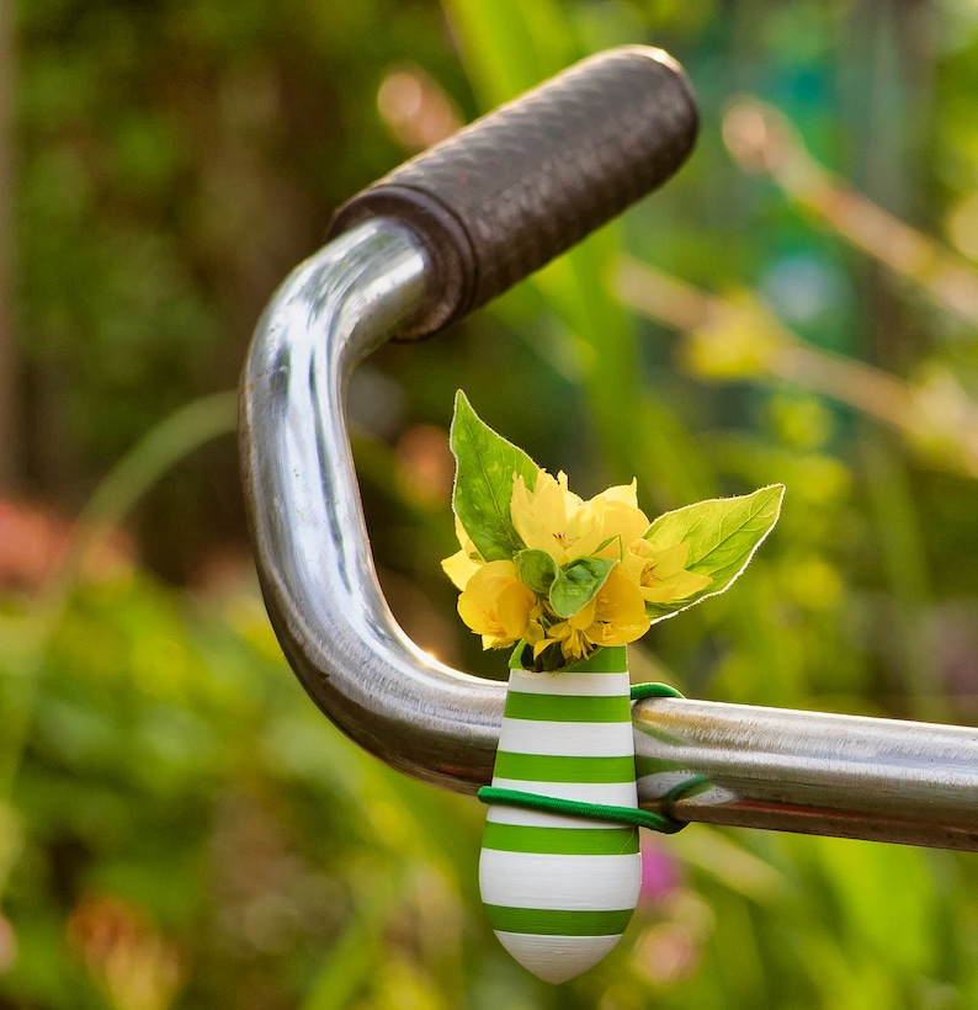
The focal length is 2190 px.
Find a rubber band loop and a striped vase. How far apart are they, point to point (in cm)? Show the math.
Rubber band loop: pixel (601, 808), depth ≈ 39.3 cm
Striped vase: pixel (561, 852), depth ≈ 39.4 cm
Gap across the image ≈ 1.1 cm
Depth gap = 39.4 − 39.3 = 0.1 cm
Distance = √(gap across the image² + depth gap²) = √(1.1² + 0.1²) = 1.1 cm
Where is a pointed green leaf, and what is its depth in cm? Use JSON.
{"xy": [487, 482], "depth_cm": 39.8}
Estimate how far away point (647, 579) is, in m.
0.39
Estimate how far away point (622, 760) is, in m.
0.40
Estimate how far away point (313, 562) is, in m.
0.44
